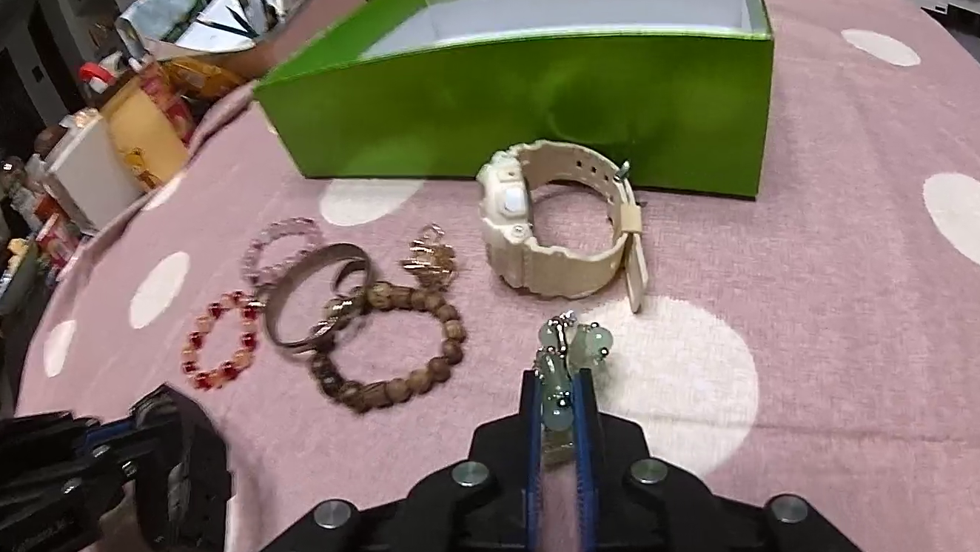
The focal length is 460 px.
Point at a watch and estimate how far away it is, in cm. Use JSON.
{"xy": [547, 270], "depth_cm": 15.6}
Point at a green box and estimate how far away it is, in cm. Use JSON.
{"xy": [637, 52], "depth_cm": 14.7}
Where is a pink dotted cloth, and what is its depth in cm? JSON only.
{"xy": [814, 313], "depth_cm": 14.4}
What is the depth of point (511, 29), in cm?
35.5
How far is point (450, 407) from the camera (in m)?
0.147
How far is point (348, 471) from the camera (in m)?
0.136
